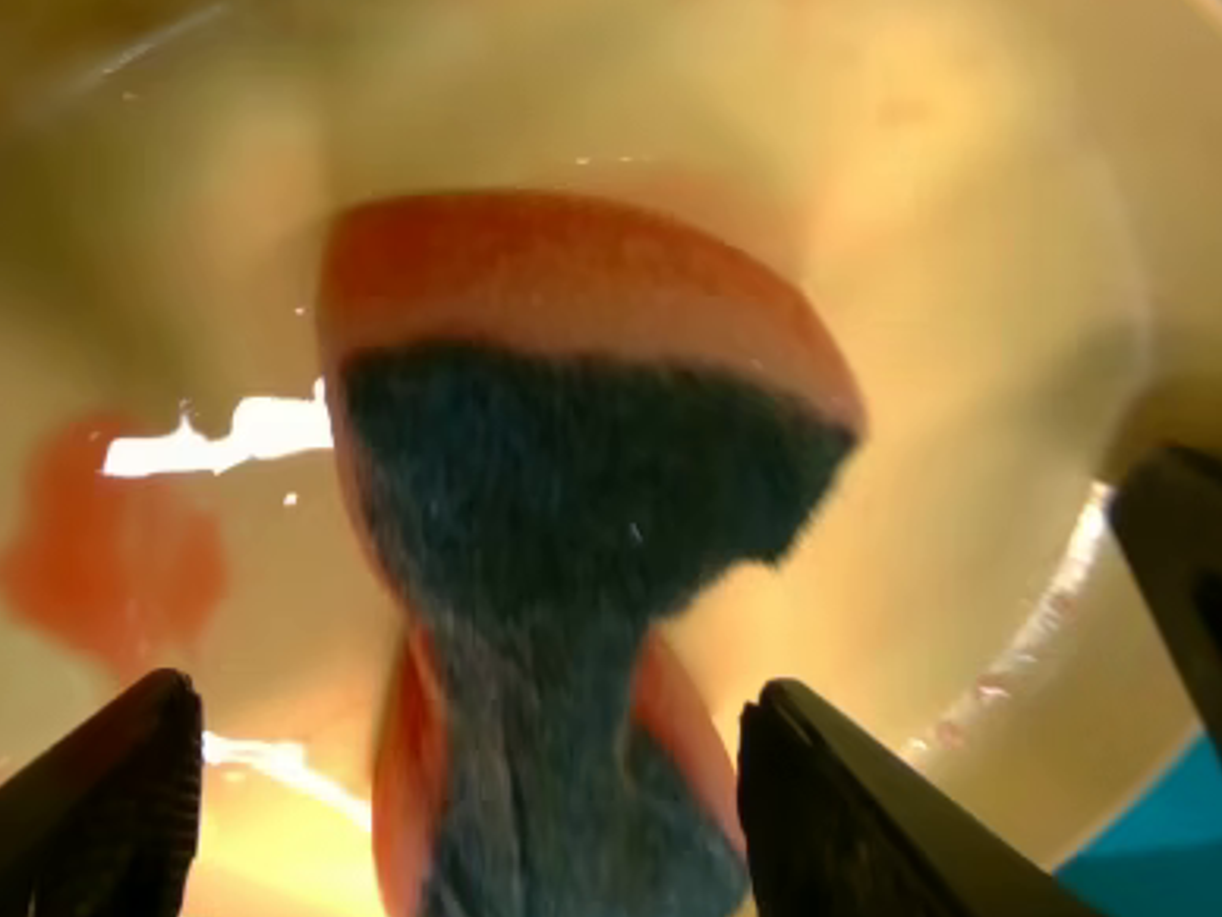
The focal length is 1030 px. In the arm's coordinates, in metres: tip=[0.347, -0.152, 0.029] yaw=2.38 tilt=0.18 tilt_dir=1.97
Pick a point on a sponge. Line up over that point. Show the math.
Sponge: at (593, 395)
Spot straight below the gripper: (460, 695)
Offset right in the picture ≈ 0.011 m
Offset up in the picture ≈ 0.032 m
Picture right, in the arm's axes = (cos(yaw), sin(yaw)) = (cos(2.38), sin(2.38)) = (-0.724, 0.690)
Picture up, in the arm's axes = (-sin(yaw), cos(yaw)) = (-0.690, -0.724)
Move = offset right · picture right + offset up · picture up = 0.011 · (-0.724, 0.690) + 0.032 · (-0.690, -0.724) = (-0.030, -0.016) m
Goal = tip + move = (0.347, -0.152) + (-0.030, -0.016) = (0.317, -0.168) m
Distance to move = √((-0.030)² + (-0.016)²) = 0.034 m
Lined up before moving (within 0.02 m)? 0.034 ≥ 0.02, so no
